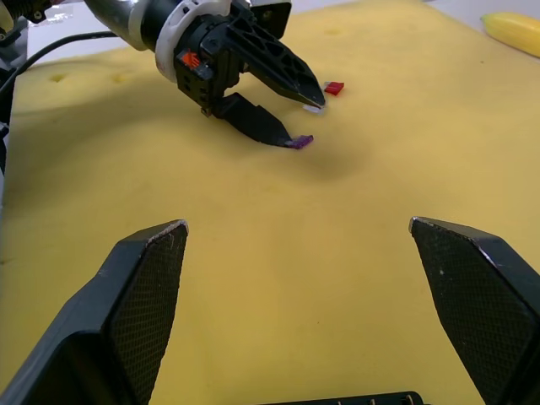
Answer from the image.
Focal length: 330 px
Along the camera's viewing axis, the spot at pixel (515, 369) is 61 millimetres out.
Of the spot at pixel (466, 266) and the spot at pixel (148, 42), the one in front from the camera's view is the spot at pixel (466, 266).
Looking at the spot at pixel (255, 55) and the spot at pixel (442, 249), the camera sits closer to the spot at pixel (442, 249).
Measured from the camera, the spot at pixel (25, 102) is 300 millimetres away.
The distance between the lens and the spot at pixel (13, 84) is 319 millimetres.
